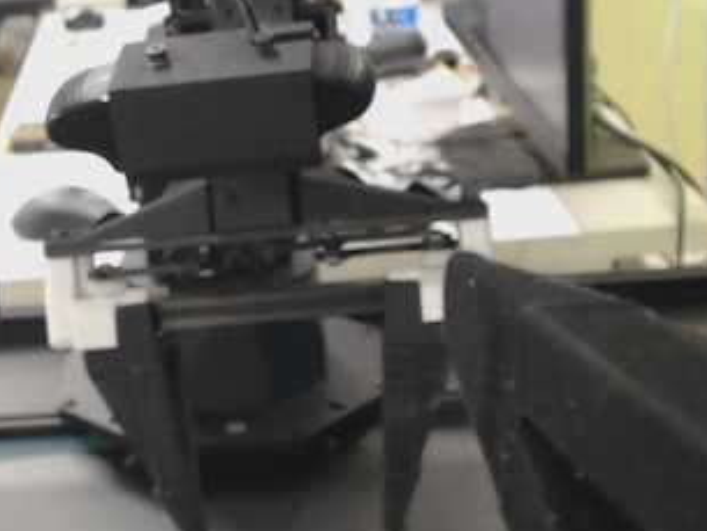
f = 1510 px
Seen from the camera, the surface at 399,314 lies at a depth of 451 mm.
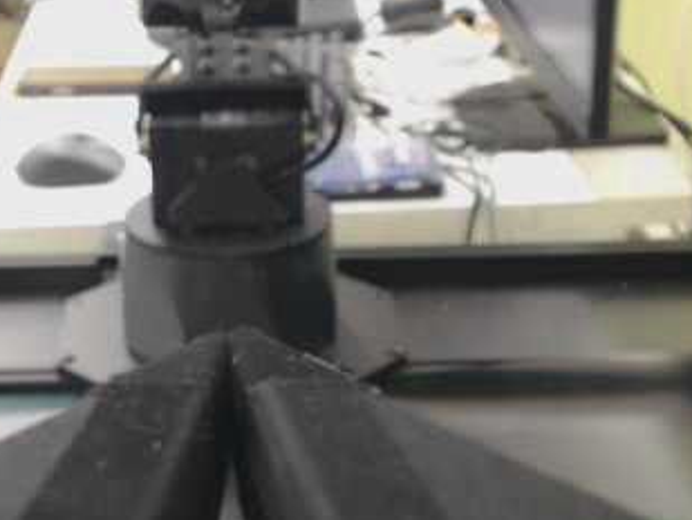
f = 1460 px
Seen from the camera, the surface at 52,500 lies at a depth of 94 mm.
